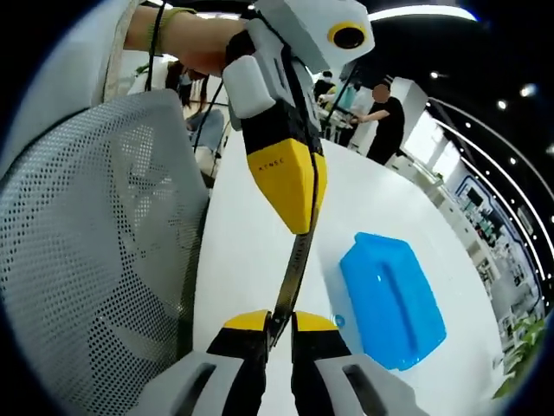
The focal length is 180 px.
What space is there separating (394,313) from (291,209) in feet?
0.754

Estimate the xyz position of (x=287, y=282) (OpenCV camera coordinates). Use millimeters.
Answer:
(5, 35, 103)

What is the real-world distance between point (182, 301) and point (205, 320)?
0.043 m

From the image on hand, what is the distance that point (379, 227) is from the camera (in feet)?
1.137

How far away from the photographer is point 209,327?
0.433 ft

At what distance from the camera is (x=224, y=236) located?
8.13 inches

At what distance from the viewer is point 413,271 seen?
210 mm

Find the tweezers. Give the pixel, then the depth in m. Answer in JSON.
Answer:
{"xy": [294, 269], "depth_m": 0.103}

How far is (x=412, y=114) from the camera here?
8.674 feet

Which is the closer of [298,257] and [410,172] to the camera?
[298,257]

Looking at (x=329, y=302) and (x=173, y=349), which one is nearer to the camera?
(x=173, y=349)

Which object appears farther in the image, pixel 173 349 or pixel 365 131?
pixel 365 131

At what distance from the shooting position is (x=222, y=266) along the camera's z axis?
179 mm

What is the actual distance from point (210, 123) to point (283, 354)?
3.333 ft

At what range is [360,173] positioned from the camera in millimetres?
557

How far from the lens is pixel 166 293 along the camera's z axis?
0.141 meters

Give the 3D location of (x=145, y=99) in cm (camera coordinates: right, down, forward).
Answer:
(-12.6, -11.7, 10.8)

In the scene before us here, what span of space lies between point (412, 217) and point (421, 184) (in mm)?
2514
